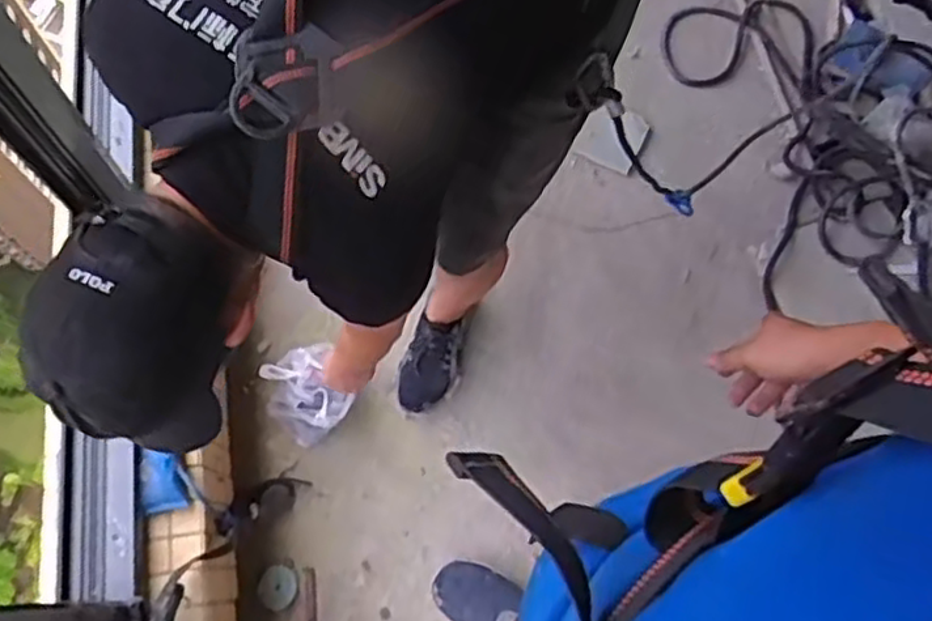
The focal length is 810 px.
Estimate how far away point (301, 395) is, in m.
1.446
